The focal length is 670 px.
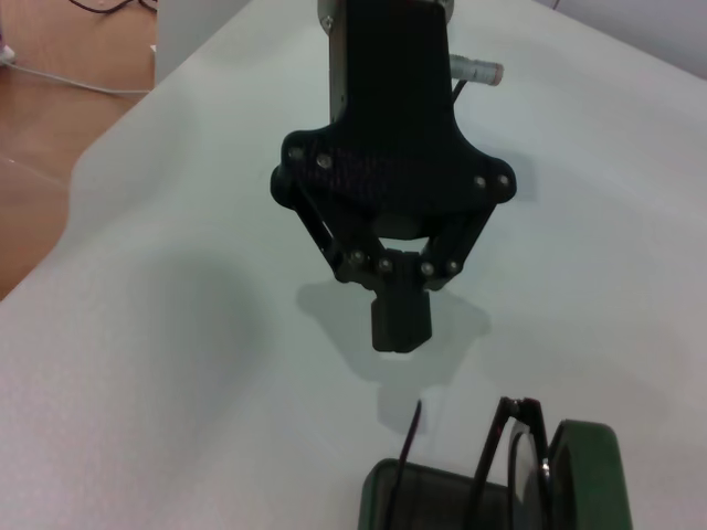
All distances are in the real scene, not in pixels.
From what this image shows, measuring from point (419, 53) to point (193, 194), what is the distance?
0.527 ft

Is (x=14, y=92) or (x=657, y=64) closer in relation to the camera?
(x=657, y=64)

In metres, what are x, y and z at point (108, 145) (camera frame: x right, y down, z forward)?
(-0.135, -0.065, 0.361)

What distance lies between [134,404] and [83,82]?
1.437 m

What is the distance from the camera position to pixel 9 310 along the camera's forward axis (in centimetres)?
28.7

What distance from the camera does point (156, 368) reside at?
0.293 m

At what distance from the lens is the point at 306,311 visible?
1.108 feet

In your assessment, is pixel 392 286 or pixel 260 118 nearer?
pixel 392 286

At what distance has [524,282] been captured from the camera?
0.402 meters

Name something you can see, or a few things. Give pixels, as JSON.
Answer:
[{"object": "glasses", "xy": [515, 441]}, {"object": "case", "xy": [592, 474]}]

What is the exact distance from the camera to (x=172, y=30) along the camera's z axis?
75.1 cm

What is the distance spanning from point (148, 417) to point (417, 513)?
0.117 metres

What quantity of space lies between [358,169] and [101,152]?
0.191 m

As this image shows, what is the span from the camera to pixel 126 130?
0.372 meters

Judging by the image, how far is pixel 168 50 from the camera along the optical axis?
30.38 inches

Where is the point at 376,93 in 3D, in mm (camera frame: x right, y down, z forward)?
(5, -62, 240)

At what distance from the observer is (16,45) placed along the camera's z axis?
1541mm

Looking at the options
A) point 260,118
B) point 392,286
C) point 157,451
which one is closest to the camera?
point 392,286
